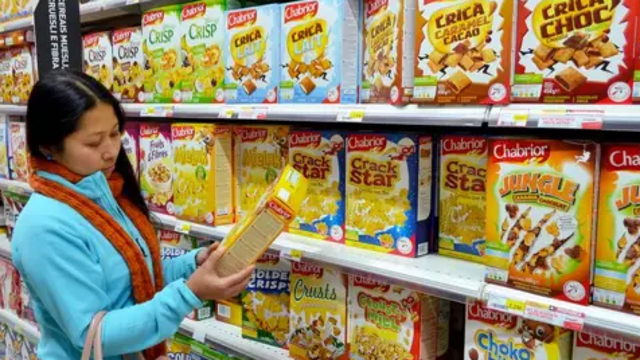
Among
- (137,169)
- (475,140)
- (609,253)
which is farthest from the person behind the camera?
(137,169)

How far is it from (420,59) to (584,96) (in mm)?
447

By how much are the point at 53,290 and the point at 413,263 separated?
104cm

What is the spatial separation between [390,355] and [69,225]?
3.47 feet

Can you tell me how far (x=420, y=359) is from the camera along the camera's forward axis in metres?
1.84

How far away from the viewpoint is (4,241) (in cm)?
363

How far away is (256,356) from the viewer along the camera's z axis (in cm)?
223

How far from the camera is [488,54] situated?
5.11 ft

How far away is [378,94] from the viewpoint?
1.86 meters

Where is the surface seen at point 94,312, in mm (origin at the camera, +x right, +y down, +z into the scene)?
(-585, 344, 1499)

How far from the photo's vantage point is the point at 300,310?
2149 mm

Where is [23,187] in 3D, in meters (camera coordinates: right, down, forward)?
(-1.70, 0.04, 3.27)

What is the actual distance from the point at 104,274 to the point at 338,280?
80cm

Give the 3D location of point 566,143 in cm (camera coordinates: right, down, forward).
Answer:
(60, -9, 148)

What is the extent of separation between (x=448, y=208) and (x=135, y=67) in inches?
63.5

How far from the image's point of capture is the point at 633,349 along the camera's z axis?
4.78 feet

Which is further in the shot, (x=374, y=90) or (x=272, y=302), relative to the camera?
(x=272, y=302)

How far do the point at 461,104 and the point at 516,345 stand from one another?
665 millimetres

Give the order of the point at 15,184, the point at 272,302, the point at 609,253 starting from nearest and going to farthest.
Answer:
the point at 609,253, the point at 272,302, the point at 15,184

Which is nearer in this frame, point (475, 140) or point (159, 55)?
point (475, 140)

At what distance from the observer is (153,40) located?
2.55 metres

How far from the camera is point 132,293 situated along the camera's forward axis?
166 centimetres
